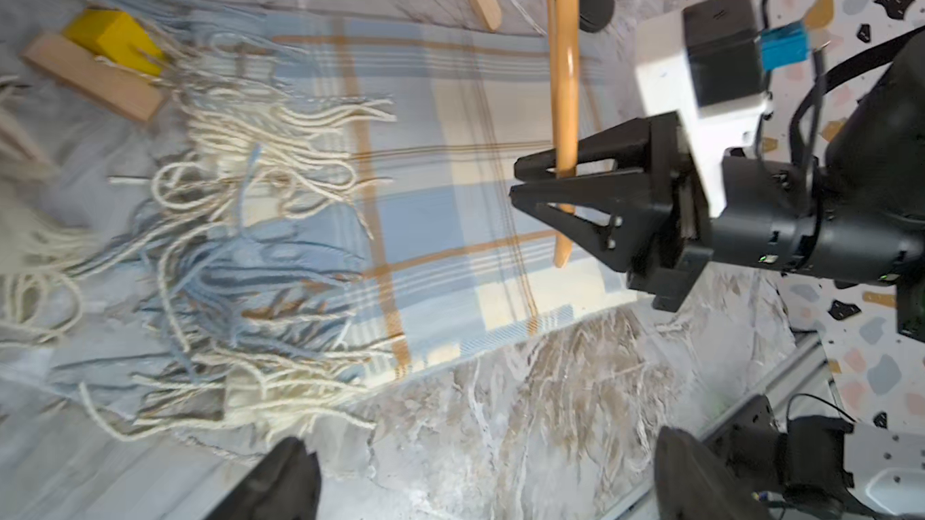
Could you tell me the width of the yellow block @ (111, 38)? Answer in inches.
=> approx. 1.3 inches
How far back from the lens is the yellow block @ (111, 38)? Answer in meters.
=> approx. 0.309 meters
